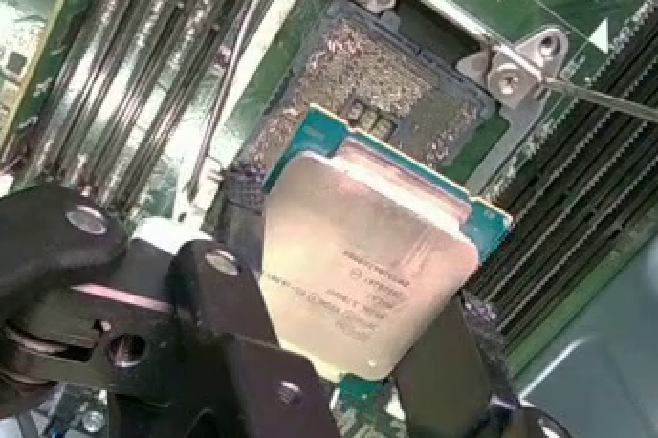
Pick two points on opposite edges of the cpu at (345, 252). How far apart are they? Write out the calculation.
Actual size ≈ 4.1 cm
Edges: (264, 203), (441, 310)
Size in pixels = sqrt((441 - 264)^2 + (310 - 203)^2) = 207 px
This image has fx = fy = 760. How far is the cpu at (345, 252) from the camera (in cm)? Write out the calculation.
Distance = focal length * actual size / size in pixels = 760 * 4.1 / 207 = 15.1 cm
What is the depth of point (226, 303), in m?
0.101
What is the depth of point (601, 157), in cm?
20.5
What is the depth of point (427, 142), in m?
0.207
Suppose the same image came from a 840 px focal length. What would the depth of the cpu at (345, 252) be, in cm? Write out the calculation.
Distance = focal length * actual size / size in pixels = 840 * 4.1 / 207 = 16.6 cm
